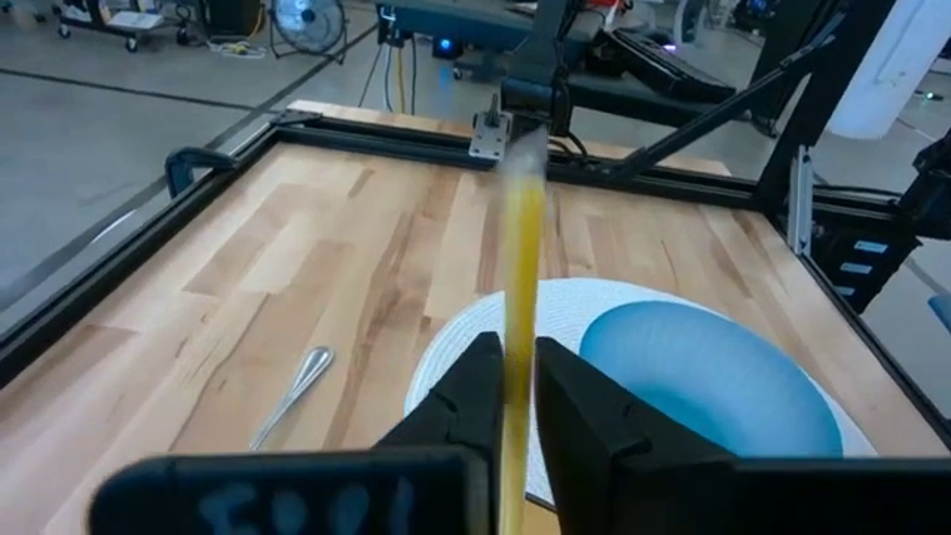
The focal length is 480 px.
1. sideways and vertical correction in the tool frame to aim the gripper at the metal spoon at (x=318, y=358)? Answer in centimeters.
left 14.1 and down 14.3
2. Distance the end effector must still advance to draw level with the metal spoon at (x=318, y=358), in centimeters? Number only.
24.4
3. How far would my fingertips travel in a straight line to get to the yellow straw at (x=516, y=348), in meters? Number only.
0.007
